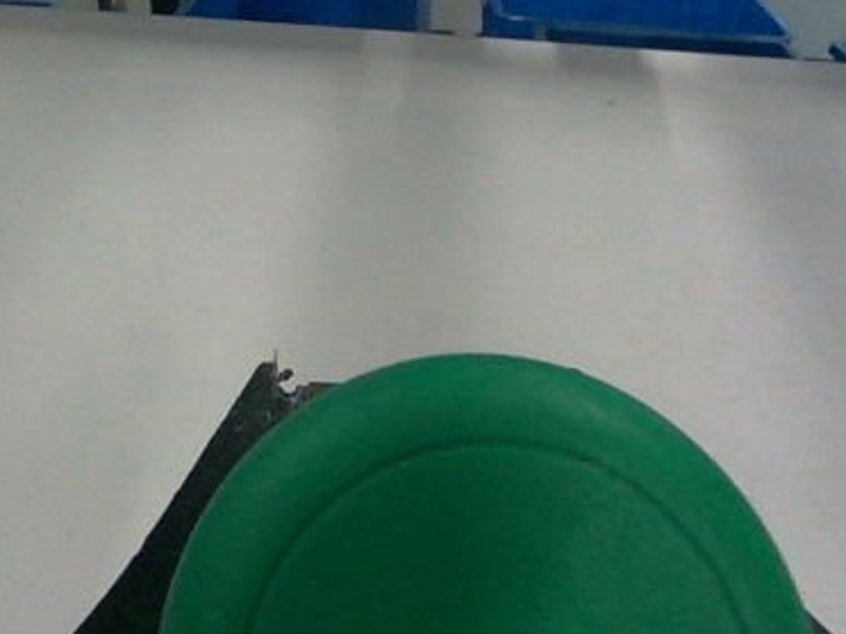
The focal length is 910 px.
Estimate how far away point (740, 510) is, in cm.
6.8
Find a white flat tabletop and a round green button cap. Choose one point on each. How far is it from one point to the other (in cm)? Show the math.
White flat tabletop: pixel (274, 196), depth ≈ 49.9 cm
Round green button cap: pixel (492, 541), depth ≈ 6.6 cm
Gap in the image plane ≈ 4.9 cm
Depth gap = 49.9 - 6.6 = 43.3 cm
Total distance = √(gap in the image plane² + depth gap²) = √(4.9² + 43.3²) = 43.6 cm
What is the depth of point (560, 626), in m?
0.06
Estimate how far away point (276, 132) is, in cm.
54.6
